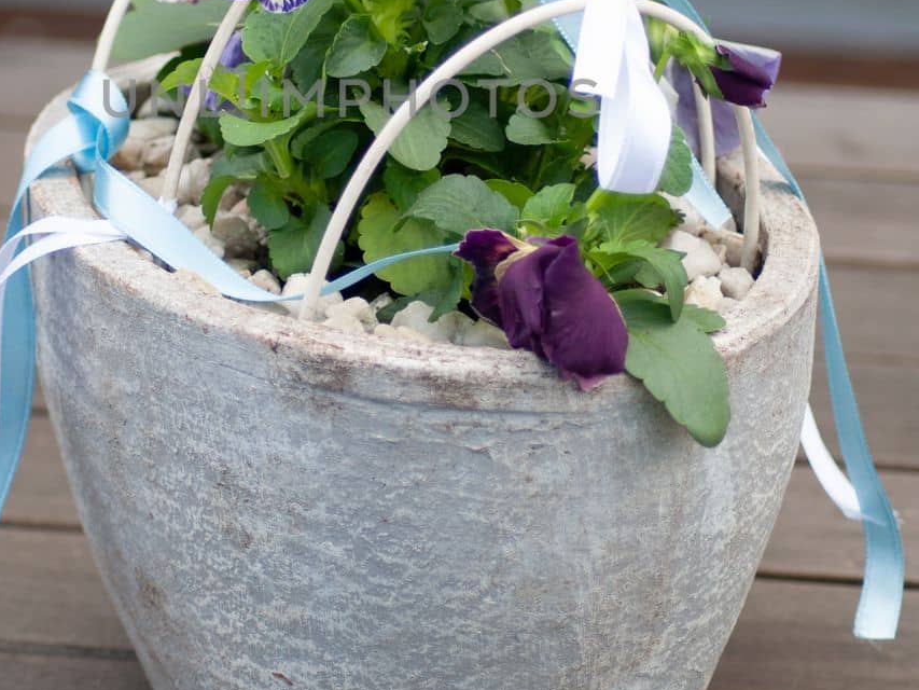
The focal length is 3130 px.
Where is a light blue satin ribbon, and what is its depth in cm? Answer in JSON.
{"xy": [840, 377], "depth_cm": 99.2}
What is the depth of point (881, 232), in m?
1.377
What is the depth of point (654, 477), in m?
0.847
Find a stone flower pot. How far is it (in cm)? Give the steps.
Position in the image: (413, 543)
Endpoints: (67, 468), (737, 612)
Apparent span = sqrt((737 - 67)^2 + (612 - 468)^2) = 685 px
Actual span: about 19.0 cm
Depth = focal length * actual span / apparent span = 3130 * 19.0 / 685 = 86.8 cm
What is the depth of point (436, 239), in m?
0.892
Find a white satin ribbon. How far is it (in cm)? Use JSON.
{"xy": [606, 11], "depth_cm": 82.9}
